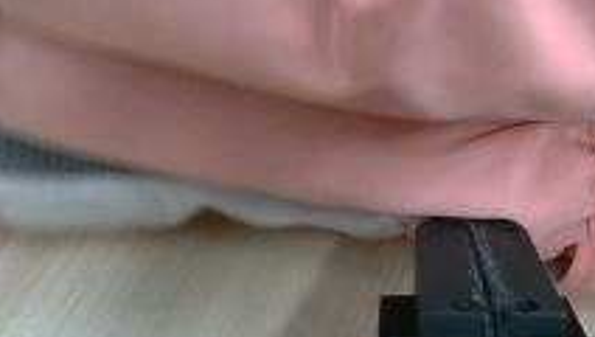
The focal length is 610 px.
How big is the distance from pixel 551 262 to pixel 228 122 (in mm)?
66

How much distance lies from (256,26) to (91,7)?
0.028m

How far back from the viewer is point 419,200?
96 mm

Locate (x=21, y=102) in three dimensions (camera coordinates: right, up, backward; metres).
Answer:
(-0.041, 0.009, -0.102)

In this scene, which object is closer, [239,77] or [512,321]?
[512,321]

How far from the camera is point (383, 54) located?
78mm

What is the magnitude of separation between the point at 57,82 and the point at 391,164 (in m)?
0.059

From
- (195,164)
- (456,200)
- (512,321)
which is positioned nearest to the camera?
(512,321)

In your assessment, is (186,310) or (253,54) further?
(186,310)

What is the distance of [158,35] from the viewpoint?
103 mm

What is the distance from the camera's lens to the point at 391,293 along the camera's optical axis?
12.4 centimetres

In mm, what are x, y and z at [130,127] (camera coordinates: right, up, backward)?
(-29, 7, -118)

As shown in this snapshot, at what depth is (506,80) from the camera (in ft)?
0.250

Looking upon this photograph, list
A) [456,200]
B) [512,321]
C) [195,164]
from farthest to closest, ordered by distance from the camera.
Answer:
[195,164] > [456,200] > [512,321]

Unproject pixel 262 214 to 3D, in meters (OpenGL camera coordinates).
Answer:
(-0.007, -0.010, -0.126)

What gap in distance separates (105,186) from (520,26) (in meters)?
0.070

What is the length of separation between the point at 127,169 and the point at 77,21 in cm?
2.5

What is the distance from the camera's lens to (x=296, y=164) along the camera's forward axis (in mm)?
115

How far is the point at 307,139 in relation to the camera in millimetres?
114

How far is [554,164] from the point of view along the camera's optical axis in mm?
97

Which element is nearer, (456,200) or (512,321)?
(512,321)

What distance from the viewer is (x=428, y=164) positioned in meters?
0.094
